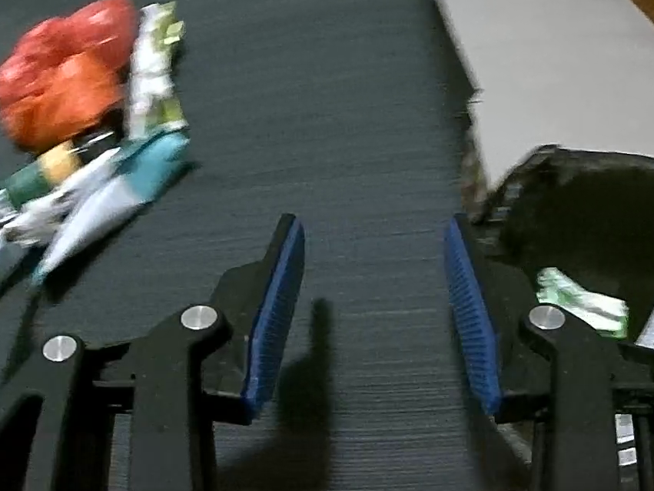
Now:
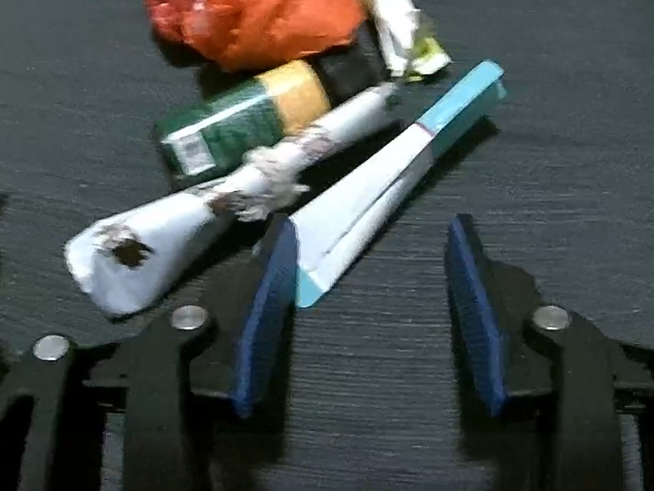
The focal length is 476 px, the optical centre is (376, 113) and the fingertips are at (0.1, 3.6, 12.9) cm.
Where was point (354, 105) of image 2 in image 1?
[89, 167]
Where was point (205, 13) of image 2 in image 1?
[13, 114]
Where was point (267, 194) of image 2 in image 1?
[36, 229]
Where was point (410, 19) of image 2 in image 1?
[158, 97]
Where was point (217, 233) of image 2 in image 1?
[19, 255]
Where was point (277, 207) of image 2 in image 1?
[45, 238]
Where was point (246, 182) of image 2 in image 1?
[22, 222]
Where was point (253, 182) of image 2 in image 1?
[26, 221]
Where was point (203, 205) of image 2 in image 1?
out of view
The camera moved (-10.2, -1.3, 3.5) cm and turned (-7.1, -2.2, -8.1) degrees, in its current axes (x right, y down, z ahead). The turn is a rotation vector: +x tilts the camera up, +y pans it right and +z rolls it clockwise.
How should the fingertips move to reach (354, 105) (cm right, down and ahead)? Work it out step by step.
Same point in image 1: (89, 167)
Lens distortion: too large to triangulate
Depth by eye ~ 13.2 cm
Right of the camera = (x - centre x) * depth / focal length = (354 - 376) * 13.2 / 476 = -0.6 cm
Down from the camera = (y - centre y) * depth / focal length = (105 - 113) * 13.2 / 476 = -0.2 cm
Offset = (right, down, depth) - fingertips = (-0.6, -0.2, 13.2) - (0.1, 3.6, 12.9) = (-0.7, -3.8, 0.3) cm
Between the fingers? no
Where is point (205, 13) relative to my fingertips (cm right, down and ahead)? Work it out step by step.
Same point in image 1: (13, 114)
Lens distortion: too large to triangulate
Depth by eye ~ 14.1 cm
Right of the camera ~ -5.4 cm
Down from the camera ~ -3.1 cm
Offset = (right, down, depth) - fingertips = (-5.4, -3.1, 14.1) - (0.1, 3.6, 12.9) = (-5.5, -6.7, 1.2) cm
Between the fingers? no
